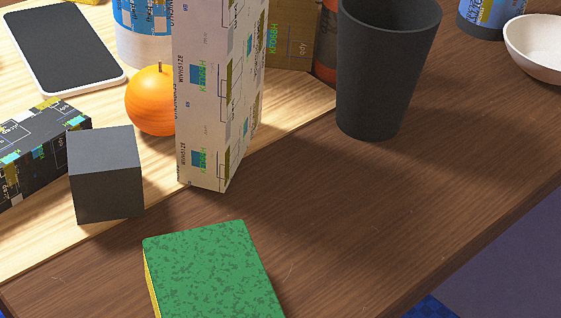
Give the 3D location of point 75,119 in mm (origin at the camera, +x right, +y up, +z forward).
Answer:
(-155, 30, 507)

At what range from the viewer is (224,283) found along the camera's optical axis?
40.4 cm

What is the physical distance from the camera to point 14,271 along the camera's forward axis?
0.442m

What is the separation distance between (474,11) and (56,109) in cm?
44.6

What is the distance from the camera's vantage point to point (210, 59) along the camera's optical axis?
43.8 cm

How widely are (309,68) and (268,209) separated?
7.51 inches

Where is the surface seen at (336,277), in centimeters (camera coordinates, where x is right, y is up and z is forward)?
(3.8, -8.1, 46.1)

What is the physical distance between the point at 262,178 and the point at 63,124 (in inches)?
6.19

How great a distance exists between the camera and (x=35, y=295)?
0.432 metres

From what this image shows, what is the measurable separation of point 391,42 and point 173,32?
16.6 centimetres

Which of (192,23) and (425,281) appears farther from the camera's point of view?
(425,281)

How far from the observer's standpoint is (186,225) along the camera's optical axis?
488 millimetres

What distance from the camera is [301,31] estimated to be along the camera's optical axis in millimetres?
621

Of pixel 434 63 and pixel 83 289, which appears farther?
pixel 434 63

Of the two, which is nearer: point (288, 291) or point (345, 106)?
point (288, 291)

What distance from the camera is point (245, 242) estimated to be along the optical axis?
0.430 metres

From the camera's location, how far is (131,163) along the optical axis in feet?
1.508

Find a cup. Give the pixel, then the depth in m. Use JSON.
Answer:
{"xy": [380, 62], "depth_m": 0.516}

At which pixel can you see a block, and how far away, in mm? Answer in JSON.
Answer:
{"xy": [104, 174], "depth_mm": 454}

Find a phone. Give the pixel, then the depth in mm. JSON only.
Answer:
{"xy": [62, 50], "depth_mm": 632}
